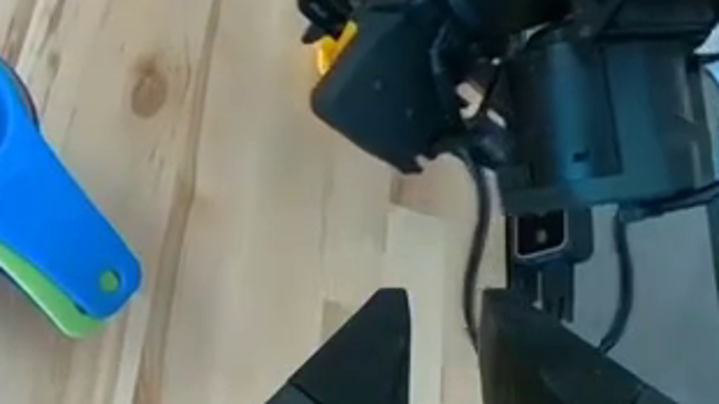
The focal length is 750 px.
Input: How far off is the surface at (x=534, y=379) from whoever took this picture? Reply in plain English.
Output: Maybe 78 millimeters.
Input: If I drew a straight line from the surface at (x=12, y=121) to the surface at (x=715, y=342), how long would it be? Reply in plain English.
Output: Straight line: 1982 millimeters.
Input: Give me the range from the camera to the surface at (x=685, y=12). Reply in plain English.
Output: It's about 261 millimeters away.
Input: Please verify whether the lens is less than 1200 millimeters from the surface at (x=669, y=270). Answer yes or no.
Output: no
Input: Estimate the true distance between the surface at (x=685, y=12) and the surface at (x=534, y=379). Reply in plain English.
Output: Just about 224 millimeters.
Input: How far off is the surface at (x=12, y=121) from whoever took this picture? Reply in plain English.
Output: Around 293 millimeters.
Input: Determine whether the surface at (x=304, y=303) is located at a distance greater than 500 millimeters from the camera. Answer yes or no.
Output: no
